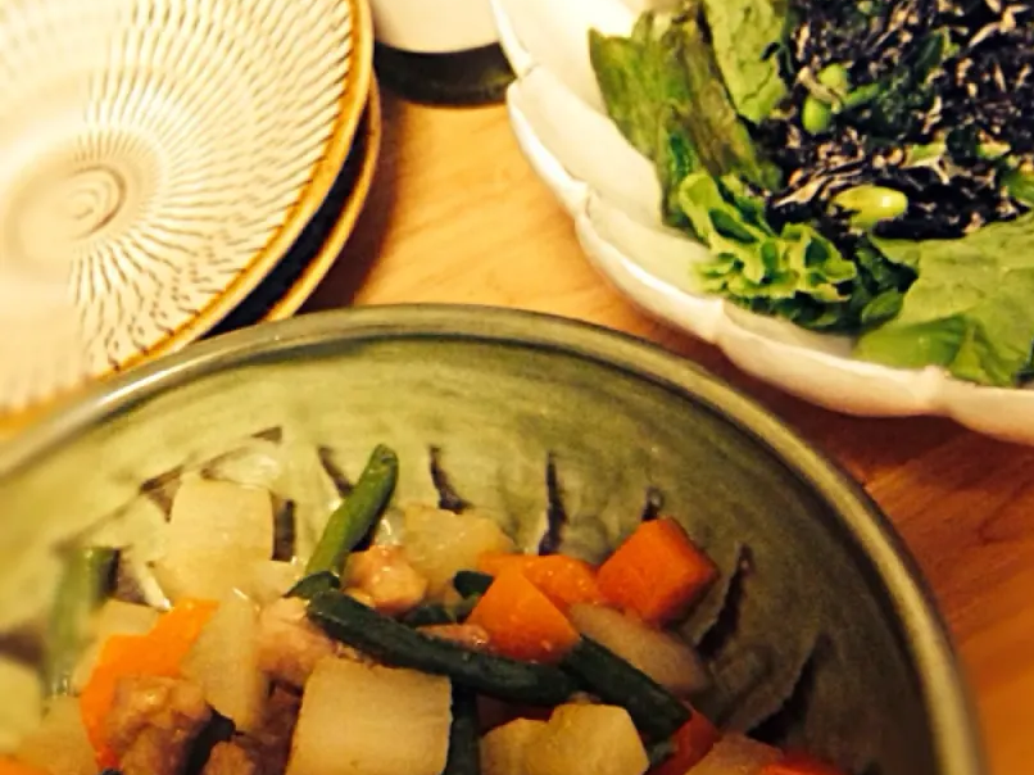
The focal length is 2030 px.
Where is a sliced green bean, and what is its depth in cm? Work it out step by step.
Position in the image: (438, 653)
Edges: (309, 610), (568, 696)
Size in pixels = sqrt((568 - 309)^2 + (696 - 610)^2) = 273 px
Physical size: about 4.4 cm
Depth = focal length * physical size / size in pixels = 2030 * 4.4 / 273 = 32.7 cm
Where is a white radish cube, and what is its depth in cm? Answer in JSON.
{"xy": [368, 737], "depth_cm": 32.1}
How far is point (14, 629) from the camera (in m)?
0.34
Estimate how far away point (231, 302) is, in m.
0.36
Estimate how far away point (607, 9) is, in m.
0.40
